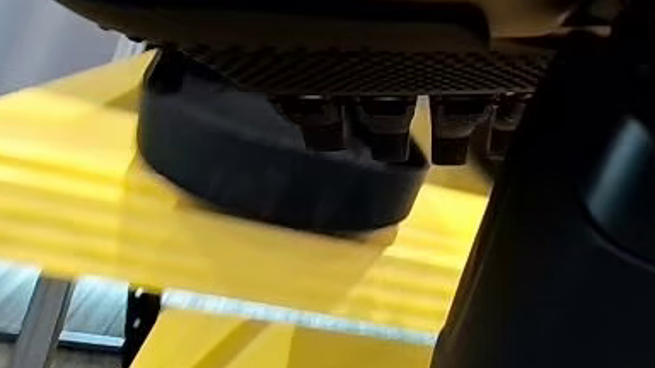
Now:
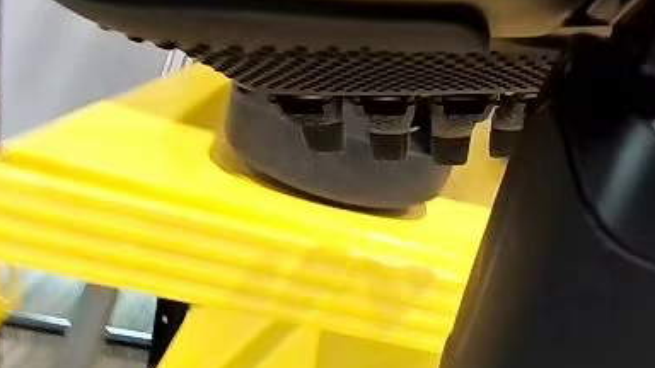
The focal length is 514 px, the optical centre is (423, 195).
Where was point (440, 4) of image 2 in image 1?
on the gripper
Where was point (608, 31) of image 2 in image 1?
on the gripper
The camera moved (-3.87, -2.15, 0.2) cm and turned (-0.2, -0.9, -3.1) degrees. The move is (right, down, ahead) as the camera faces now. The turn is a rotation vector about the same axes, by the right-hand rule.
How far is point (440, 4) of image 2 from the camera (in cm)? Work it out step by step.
Same point in image 1: it moves with the camera, so can't triangulate
Depth by eye ≈ 5.9 cm
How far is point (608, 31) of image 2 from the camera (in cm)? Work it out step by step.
Same point in image 1: it moves with the camera, so can't triangulate
Depth by eye ≈ 6.5 cm
